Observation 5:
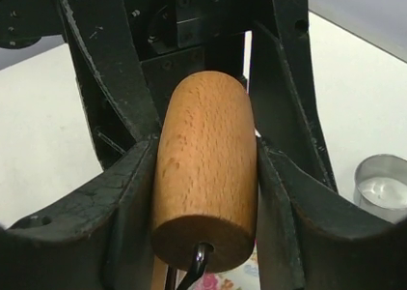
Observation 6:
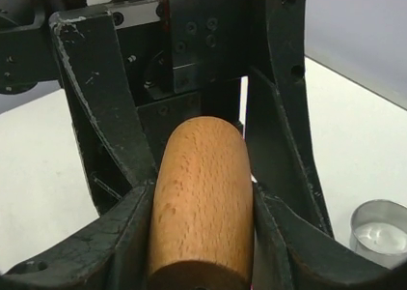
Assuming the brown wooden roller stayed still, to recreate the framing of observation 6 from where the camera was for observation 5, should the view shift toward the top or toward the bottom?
toward the top
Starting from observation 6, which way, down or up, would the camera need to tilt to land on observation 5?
down
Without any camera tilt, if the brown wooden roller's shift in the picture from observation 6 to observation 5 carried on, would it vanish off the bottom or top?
top
